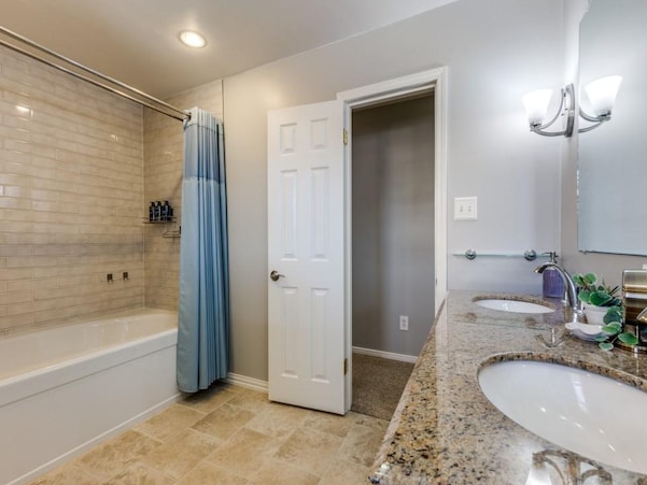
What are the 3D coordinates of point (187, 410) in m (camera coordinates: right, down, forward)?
(-0.93, 1.15, 2.01)

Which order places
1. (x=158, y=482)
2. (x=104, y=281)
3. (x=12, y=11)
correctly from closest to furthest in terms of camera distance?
1. (x=158, y=482)
2. (x=12, y=11)
3. (x=104, y=281)

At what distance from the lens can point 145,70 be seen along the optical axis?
90.3 inches

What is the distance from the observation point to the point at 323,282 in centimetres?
198

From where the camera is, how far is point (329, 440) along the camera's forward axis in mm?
1688

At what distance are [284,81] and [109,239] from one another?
199cm

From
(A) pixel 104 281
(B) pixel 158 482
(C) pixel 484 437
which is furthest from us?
(A) pixel 104 281

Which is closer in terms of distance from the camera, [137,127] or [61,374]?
[61,374]

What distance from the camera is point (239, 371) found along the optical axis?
2.35m

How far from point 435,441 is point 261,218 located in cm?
200

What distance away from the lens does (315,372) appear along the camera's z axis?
2.00 meters

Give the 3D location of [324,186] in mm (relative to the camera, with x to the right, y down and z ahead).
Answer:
(7, -369, 1970)

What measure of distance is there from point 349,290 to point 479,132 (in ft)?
3.91

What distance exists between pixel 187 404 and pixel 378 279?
1.86 meters

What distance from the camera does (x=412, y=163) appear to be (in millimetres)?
2704

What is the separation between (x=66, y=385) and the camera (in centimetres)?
154

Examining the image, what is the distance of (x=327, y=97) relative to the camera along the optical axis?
202cm

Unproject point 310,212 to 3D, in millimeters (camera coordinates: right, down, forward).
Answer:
(-87, -203, 2010)

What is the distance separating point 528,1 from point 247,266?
228 centimetres

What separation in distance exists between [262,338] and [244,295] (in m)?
0.36

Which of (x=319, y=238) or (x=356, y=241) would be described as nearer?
(x=319, y=238)

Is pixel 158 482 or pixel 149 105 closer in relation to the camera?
pixel 158 482

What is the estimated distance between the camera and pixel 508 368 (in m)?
0.71
